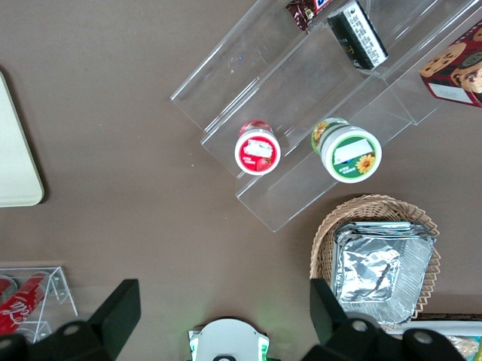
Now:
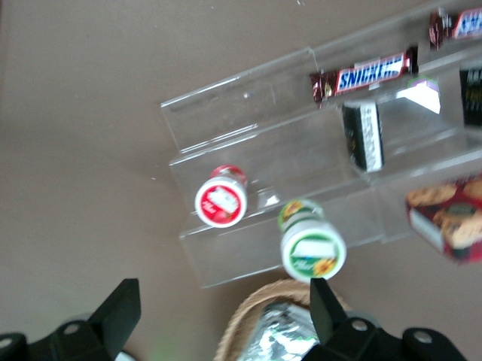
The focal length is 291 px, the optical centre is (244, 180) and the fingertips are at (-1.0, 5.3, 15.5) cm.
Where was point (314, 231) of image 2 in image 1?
[344, 136]
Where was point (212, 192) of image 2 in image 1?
[246, 146]
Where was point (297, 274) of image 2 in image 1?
[345, 180]
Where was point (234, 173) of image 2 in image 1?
[258, 125]
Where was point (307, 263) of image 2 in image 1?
[350, 165]
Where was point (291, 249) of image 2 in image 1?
[331, 159]
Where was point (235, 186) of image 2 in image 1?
[263, 133]
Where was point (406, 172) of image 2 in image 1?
[412, 50]
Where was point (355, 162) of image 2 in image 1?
[359, 65]
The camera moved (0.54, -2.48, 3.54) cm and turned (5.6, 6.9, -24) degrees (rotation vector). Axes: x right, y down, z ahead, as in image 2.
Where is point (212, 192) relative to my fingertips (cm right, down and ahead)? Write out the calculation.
Same point in image 1: (246, 146)
Lens distortion: small
Without the rotation = (246, 146) rotated by (-5.6, -6.9, 24) degrees = (220, 170)
Disparity in y = 170 - 192 = -22 px
Pixels from centre = 170 - 180 = -10 px
Depth = (focal length * move down - pixels from centre * move ahead) / disparity = (291 * (-2.48) - (-10) * 3.54) / (-22) = (-721.68 - (-35.4)) / (-22) = -686.28 / (-22) = 31.2 cm
Right of the camera = (x - centre x) * depth / focal length = (212 - 244) * 31.2 / 291 = -3.4 cm
Down from the camera = (y - centre y) * depth / focal length = (192 - 180) * 31.2 / 291 = 1.3 cm
Offset = (right, down, depth) - fingertips = (-3.4, 1.3, 31.2) - (-1.0, 5.3, 15.5) = (-2.4, -4.0, 15.7) cm
Between the fingers? no
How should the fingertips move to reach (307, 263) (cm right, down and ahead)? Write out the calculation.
Same point in image 1: (350, 165)
Lens distortion: small
Without the rotation = (350, 165) rotated by (-5.6, -6.9, 24) degrees = (305, 229)
Disparity in y = 229 - 263 = -34 px
Pixels from centre = 229 - 180 = 49 px
Depth = (focal length * move down - pixels from centre * move ahead) / disparity = (291 * (-2.48) - 49 * 3.54) / (-34) = (-721.68 - 173.46) / (-34) = -895.14 / (-34) = 26.3 cm
Right of the camera = (x - centre x) * depth / focal length = (307 - 244) * 26.3 / 291 = 5.7 cm
Down from the camera = (y - centre y) * depth / focal length = (263 - 180) * 26.3 / 291 = 7.5 cm
Offset = (right, down, depth) - fingertips = (5.7, 7.5, 26.3) - (-1.0, 5.3, 15.5) = (6.7, 2.2, 10.8) cm
Between the fingers? no
